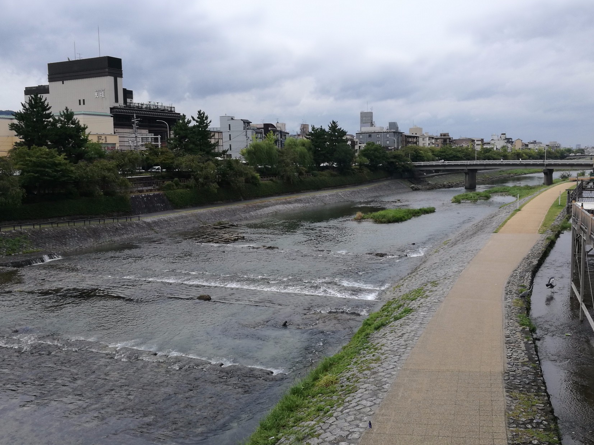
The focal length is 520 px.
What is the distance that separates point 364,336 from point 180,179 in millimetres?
47563

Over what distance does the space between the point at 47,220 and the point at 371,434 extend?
3851 centimetres

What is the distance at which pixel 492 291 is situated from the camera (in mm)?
19799

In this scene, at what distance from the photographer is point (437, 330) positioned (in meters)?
15.5

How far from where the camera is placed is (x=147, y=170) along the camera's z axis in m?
63.5

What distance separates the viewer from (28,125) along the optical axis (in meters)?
51.5

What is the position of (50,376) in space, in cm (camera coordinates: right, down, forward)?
(-744, 465, 1580)

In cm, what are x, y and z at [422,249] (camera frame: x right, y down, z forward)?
(842, 185, 3457)

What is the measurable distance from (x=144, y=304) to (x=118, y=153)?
127 feet

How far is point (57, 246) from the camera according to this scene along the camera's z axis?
123 ft

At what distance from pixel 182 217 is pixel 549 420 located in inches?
1668

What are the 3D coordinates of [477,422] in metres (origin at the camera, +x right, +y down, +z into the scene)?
(3.57, 3.97, 10.16)

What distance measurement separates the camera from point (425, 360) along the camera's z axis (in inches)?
525

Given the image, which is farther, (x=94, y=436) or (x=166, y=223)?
(x=166, y=223)

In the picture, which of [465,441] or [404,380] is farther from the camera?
[404,380]

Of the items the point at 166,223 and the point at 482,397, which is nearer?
the point at 482,397

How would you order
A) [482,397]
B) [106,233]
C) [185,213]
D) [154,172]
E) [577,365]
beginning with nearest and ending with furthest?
[482,397], [577,365], [106,233], [185,213], [154,172]

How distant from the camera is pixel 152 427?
12618 millimetres

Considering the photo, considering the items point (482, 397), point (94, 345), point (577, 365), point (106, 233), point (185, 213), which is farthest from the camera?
point (185, 213)

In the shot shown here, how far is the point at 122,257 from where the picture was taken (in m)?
34.8

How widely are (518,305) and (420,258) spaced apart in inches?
541

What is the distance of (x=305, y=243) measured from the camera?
3871 cm

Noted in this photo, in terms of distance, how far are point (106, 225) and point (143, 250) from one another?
7.34 metres
